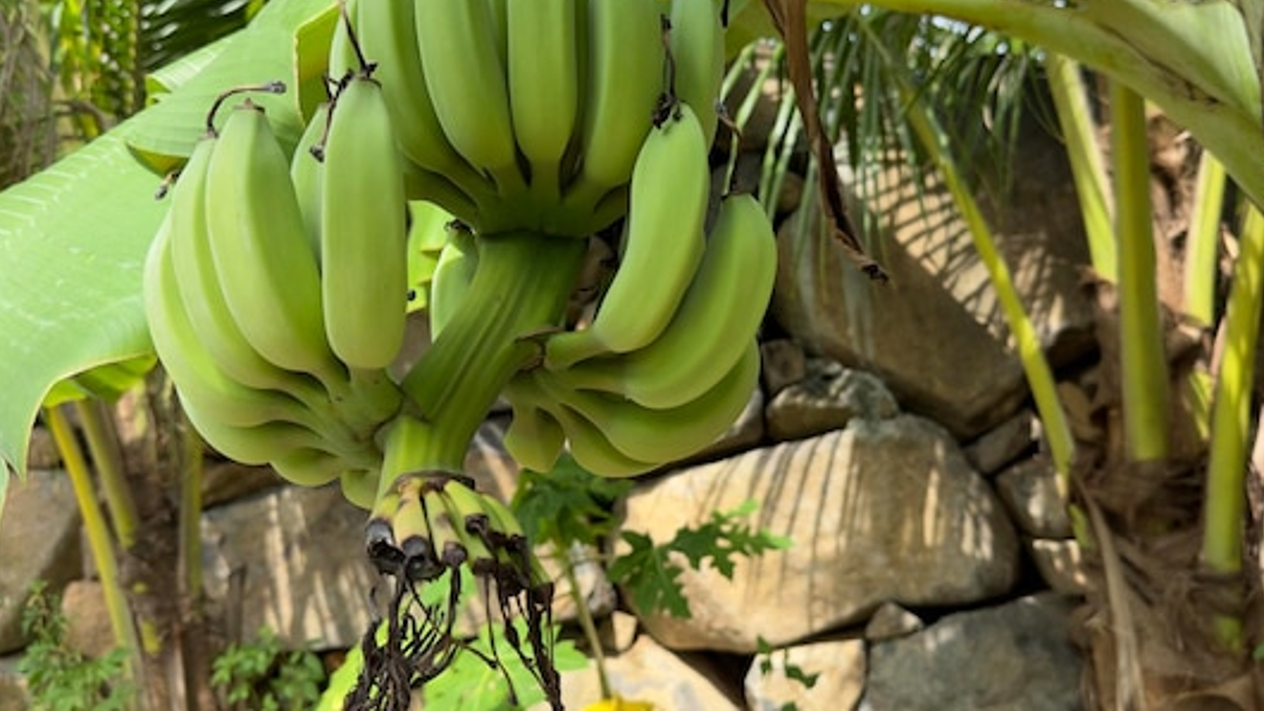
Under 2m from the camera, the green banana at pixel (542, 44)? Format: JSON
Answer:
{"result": true}
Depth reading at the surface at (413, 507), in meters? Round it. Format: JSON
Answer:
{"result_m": 0.99}
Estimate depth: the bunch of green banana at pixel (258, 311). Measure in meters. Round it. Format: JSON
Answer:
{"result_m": 1.06}
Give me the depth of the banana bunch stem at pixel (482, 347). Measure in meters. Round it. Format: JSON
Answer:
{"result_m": 1.08}
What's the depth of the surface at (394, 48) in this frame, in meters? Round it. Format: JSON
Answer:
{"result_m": 1.17}
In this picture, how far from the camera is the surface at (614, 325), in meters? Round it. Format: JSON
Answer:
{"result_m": 1.10}
